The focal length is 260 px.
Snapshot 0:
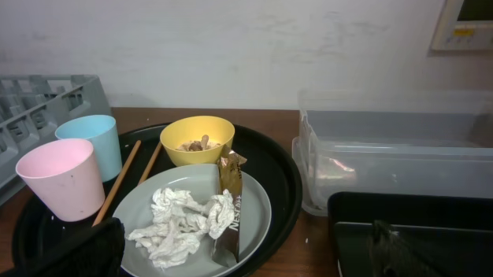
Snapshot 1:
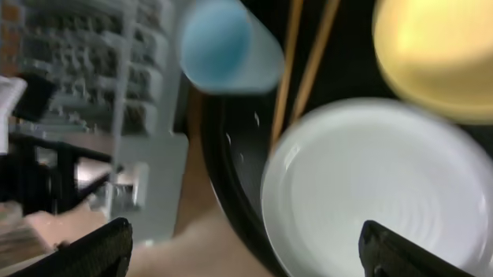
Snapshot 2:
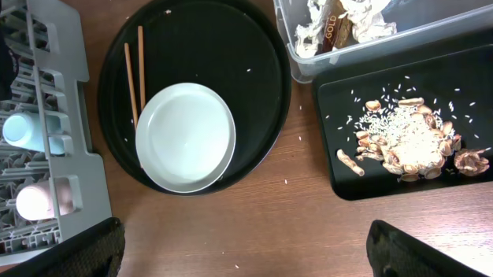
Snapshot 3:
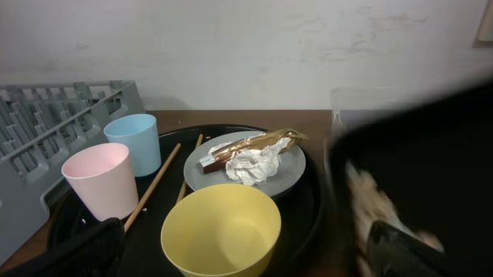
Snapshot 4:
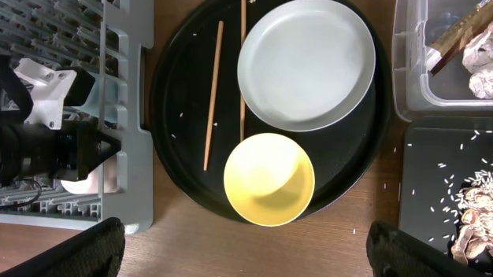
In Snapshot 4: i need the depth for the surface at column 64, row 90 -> The depth is 28.0 centimetres.
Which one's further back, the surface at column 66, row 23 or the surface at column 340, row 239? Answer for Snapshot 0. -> The surface at column 66, row 23 lies farther out.
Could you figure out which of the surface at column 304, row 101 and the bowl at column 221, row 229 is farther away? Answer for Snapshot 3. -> The surface at column 304, row 101 is farther.
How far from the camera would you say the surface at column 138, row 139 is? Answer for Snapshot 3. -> It's about 36.8 centimetres away.
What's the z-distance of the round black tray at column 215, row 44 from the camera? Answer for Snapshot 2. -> I'd say 45.1 centimetres.
